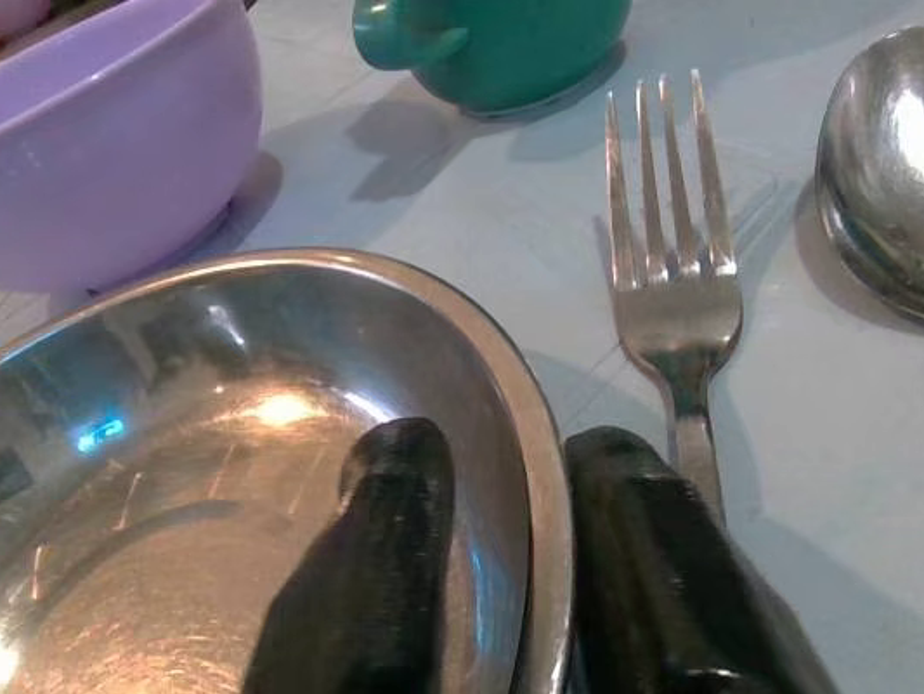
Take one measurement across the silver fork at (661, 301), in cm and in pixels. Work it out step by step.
True size: about 2.3 cm
Endpoints: (613, 310), (738, 289)
Size in the image = sqrt((738 - 613)^2 + (310 - 289)^2) = 127 px
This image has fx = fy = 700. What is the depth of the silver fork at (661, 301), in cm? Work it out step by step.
Distance from the camera = focal length * true size / size in the image = 700 * 2.3 / 127 = 12.7 cm
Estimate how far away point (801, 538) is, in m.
0.095
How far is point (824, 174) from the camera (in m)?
0.126
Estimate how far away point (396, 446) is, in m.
0.090
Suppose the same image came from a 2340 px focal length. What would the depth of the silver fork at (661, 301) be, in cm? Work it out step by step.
Distance from the camera = focal length * true size / size in the image = 2340 * 2.3 / 127 = 42.4 cm
